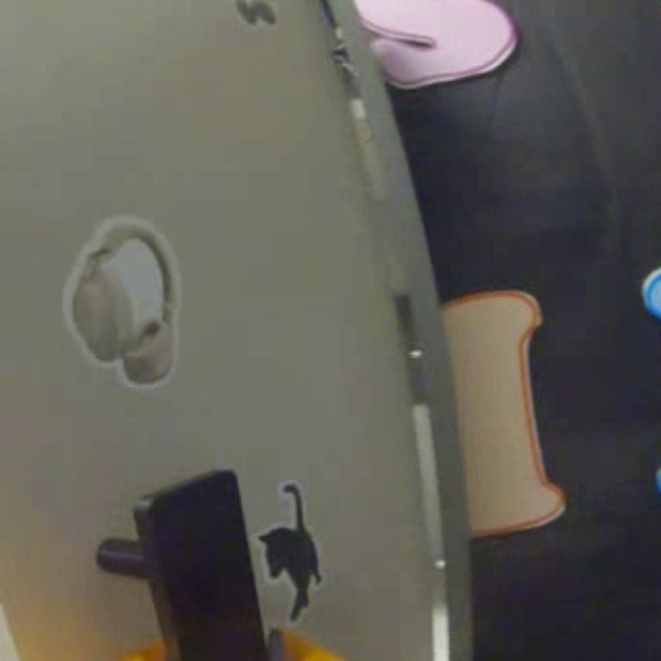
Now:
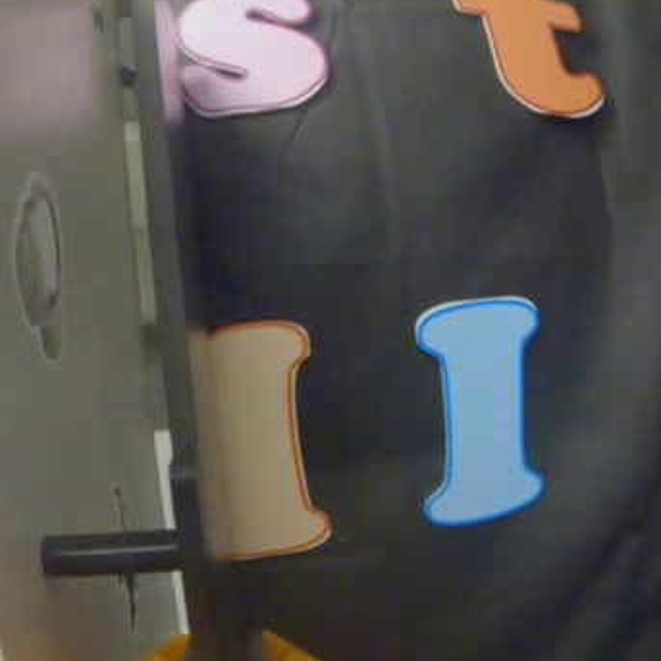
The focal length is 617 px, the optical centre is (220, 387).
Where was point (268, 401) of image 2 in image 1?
[503, 373]
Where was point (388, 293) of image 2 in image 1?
[613, 257]
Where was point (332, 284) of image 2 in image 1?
[557, 250]
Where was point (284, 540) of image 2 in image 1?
[520, 515]
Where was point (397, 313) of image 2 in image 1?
[624, 276]
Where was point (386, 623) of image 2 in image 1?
[618, 601]
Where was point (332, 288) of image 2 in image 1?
[557, 254]
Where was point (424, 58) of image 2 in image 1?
[606, 13]
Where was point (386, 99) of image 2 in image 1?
[579, 58]
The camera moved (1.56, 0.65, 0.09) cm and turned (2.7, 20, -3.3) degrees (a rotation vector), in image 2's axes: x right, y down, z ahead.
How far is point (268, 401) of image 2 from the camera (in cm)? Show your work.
In image 1: (503, 373)
Lens distortion: too large to triangulate
Depth by eye ~ 42.8 cm
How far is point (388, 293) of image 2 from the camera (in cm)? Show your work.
In image 1: (613, 257)
Lens distortion: too large to triangulate
Depth by eye ~ 41.0 cm
